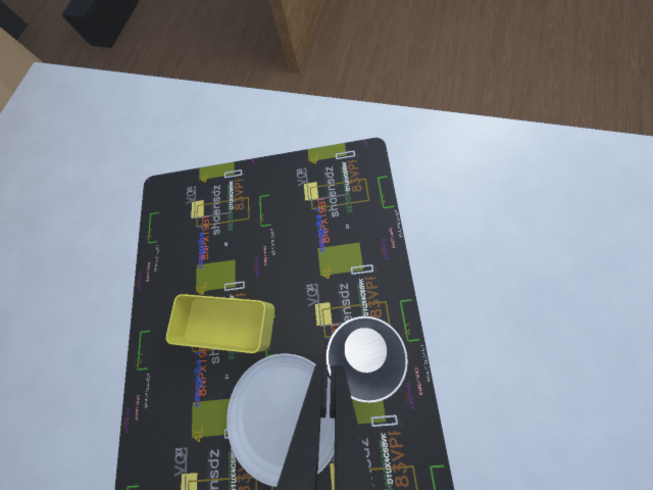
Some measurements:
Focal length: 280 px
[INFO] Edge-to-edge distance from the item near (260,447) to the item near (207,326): 0.3 inches
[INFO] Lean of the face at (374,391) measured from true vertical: 4 degrees
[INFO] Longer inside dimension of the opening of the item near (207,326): 4.5 inches
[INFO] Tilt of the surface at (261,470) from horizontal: 29 degrees
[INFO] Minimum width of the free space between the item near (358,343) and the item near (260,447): 1.0 inches
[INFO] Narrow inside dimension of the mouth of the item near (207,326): 2.2 inches
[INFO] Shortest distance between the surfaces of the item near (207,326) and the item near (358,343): 3.4 inches
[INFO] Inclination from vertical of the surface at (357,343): 90 degrees
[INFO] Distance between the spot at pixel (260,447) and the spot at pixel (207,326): 6.2 inches
